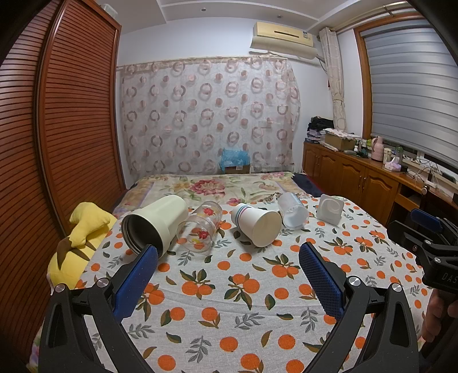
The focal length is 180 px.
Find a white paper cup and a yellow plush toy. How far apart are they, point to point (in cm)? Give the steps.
White paper cup: at (261, 225), depth: about 29.7 cm
Yellow plush toy: at (86, 238), depth: about 43.3 cm
Offset in the image plane: about 54.0 cm
Depth offset = 43.3 - 29.7 = 13.6 cm
Total distance = sqrt(offset in the image plane^2 + depth offset^2) = sqrt(54.0^2 + 13.6^2) = 55.7 cm
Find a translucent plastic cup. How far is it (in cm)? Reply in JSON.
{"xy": [196, 233], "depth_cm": 35.2}
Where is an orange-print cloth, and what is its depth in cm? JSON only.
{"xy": [237, 306], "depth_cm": 20.2}
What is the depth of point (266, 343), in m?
0.148
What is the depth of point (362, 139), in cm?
149.8
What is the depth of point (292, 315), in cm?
18.0
